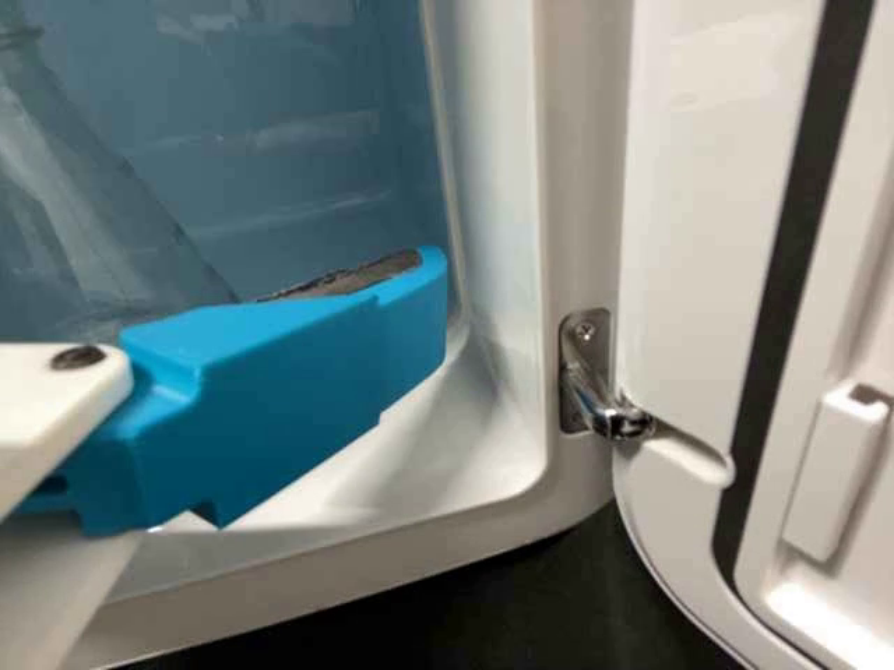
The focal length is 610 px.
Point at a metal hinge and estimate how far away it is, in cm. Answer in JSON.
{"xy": [588, 405], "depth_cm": 13.2}
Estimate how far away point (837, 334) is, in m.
0.087
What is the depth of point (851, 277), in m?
0.083
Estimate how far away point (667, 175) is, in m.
0.100
